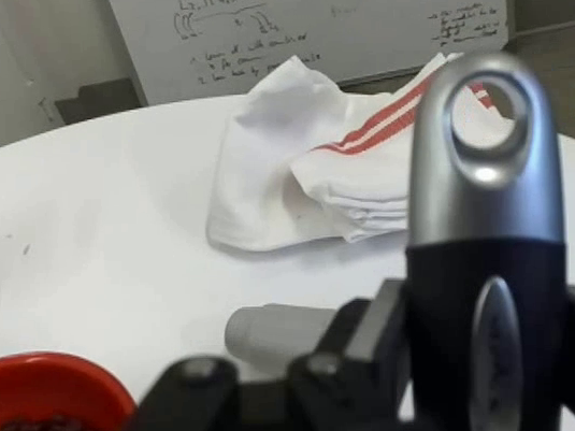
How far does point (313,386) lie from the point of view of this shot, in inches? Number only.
4.7

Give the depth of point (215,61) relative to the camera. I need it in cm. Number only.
205.6

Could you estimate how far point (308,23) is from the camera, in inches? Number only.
78.3

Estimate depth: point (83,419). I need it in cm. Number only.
45.2

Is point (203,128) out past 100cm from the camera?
No.

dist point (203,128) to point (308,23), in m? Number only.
1.376

